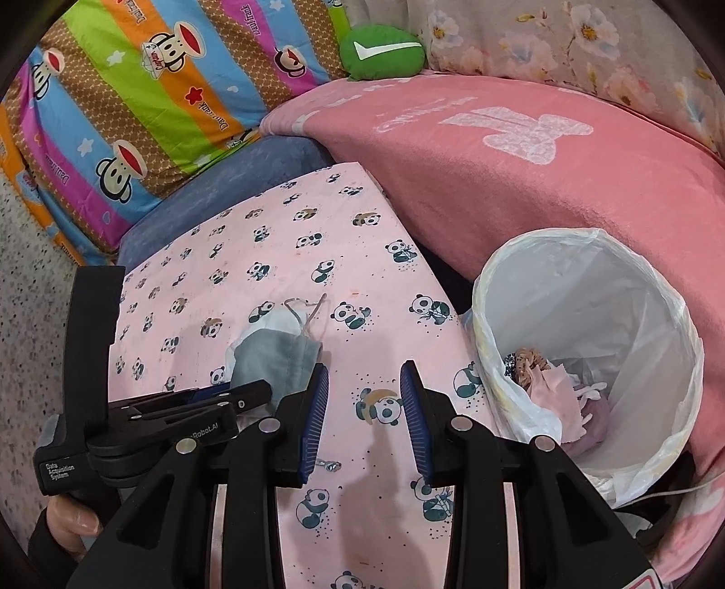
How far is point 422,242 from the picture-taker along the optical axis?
1.747 ft

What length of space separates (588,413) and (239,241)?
53.6 centimetres

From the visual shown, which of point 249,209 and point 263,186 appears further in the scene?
point 263,186

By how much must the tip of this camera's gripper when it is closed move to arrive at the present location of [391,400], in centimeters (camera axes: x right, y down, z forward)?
(1.8, 3.2, 6.7)

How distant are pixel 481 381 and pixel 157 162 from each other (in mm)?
1079

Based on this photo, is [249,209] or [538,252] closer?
[538,252]

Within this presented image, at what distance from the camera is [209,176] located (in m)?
0.771

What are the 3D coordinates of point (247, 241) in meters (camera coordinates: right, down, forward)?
(-0.172, -0.094, 0.382)

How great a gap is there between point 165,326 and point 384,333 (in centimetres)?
30.8

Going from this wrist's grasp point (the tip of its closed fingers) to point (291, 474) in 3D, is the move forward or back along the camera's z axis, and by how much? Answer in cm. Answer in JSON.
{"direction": "back", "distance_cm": 6.4}

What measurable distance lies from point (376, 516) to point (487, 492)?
13.5 centimetres

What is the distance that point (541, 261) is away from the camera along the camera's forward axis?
0.254 m

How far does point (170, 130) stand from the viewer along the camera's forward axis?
0.632 m

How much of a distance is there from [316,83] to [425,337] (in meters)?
1.157

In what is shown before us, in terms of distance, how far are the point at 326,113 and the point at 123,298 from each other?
66.2 cm

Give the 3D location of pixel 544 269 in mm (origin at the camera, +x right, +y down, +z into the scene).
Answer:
(199, -39, 262)

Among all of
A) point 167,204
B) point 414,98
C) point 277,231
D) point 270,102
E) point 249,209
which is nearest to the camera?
point 277,231

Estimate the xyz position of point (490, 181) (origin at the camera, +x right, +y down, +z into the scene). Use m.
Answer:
(0.160, -0.157, 0.307)

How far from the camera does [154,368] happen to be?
280 millimetres

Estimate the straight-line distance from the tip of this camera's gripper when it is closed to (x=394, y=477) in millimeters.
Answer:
86

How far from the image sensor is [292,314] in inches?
10.68

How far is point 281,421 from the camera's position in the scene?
3.15 inches

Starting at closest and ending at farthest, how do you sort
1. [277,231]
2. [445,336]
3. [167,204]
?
[445,336]
[277,231]
[167,204]

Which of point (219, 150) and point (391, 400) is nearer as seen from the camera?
point (391, 400)

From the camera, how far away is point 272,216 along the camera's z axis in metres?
0.405

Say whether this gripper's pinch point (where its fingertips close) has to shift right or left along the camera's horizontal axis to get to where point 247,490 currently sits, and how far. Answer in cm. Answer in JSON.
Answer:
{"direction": "left", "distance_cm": 2.9}

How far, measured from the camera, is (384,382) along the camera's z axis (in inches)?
8.12
